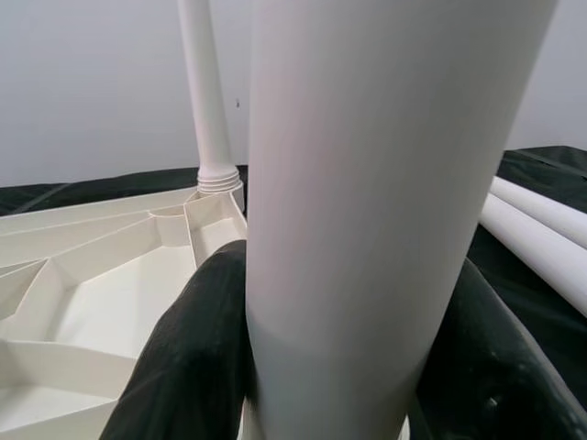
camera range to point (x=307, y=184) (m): 0.054
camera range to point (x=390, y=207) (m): 0.054
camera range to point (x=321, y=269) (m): 0.054
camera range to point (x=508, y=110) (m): 0.057
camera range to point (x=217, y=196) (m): 0.402
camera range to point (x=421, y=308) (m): 0.056
